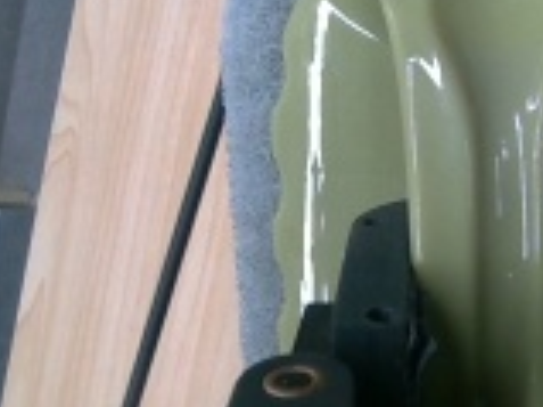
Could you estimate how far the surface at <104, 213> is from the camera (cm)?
The surface at <104, 213> sits about 39.0cm away.

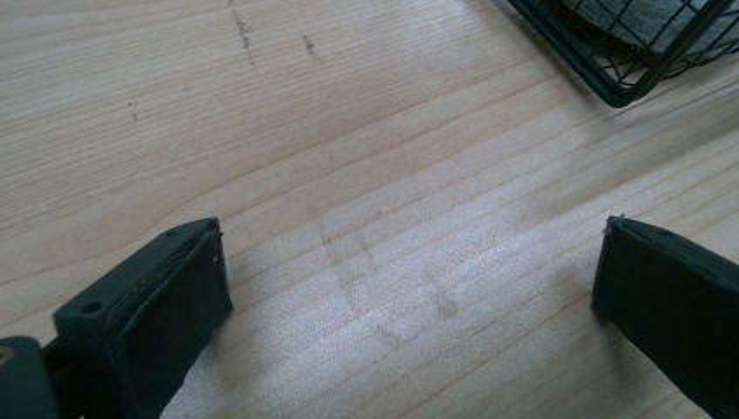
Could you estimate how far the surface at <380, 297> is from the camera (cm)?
The surface at <380, 297> sits about 9.6cm away.

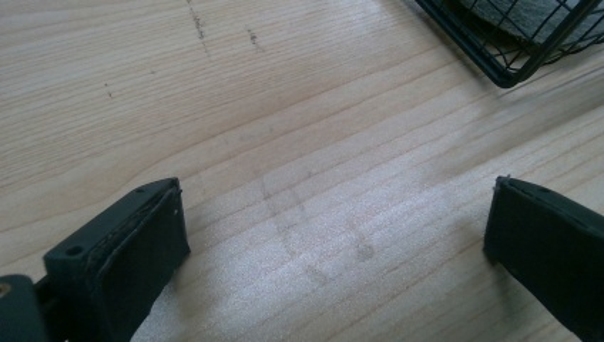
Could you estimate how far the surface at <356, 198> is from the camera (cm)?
The surface at <356, 198> sits about 10.3cm away.

